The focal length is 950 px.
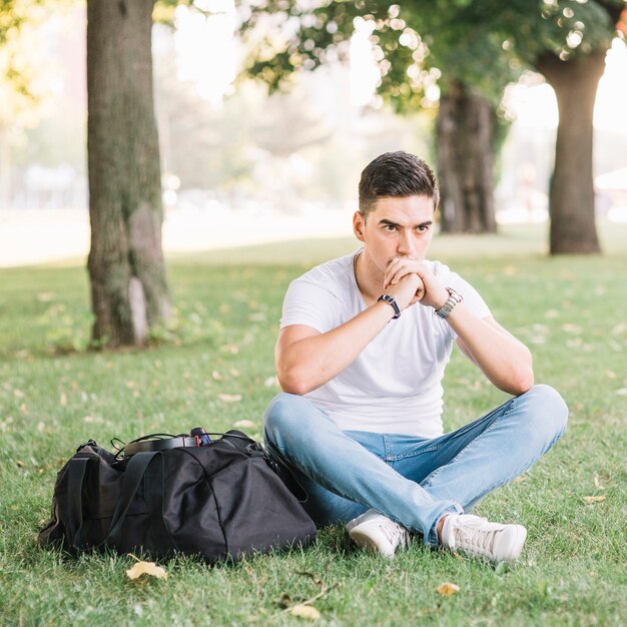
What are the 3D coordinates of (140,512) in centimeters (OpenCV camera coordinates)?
(-61, 70, 337)

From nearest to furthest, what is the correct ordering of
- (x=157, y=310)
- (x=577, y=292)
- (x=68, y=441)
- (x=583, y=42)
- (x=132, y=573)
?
(x=132, y=573) < (x=68, y=441) < (x=157, y=310) < (x=577, y=292) < (x=583, y=42)

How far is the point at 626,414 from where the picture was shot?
5961 mm

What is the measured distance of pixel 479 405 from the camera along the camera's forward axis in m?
6.41

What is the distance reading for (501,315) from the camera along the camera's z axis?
1049cm

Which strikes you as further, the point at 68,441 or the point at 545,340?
the point at 545,340

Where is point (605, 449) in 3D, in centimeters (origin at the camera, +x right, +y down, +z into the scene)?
(157, 73, 510)

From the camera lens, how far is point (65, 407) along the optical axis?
6.31 metres

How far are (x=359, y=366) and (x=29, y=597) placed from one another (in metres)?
1.49

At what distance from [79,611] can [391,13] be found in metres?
13.3

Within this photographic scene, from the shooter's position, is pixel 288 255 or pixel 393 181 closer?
pixel 393 181

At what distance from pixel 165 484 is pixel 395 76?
44.2 ft

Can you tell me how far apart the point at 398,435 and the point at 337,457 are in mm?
489

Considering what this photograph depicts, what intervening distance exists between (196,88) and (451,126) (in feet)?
176

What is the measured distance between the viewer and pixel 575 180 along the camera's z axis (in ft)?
61.4

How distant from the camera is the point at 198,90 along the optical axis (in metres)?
77.3

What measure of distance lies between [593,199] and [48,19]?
11462 millimetres

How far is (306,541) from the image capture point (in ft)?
11.6

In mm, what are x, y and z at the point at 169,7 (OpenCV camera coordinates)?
(-2563, -5456, 16938)

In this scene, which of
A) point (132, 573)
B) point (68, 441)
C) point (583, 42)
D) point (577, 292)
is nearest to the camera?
point (132, 573)

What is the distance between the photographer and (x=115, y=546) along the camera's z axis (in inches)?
134

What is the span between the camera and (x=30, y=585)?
3242 millimetres

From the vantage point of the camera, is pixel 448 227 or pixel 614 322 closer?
pixel 614 322
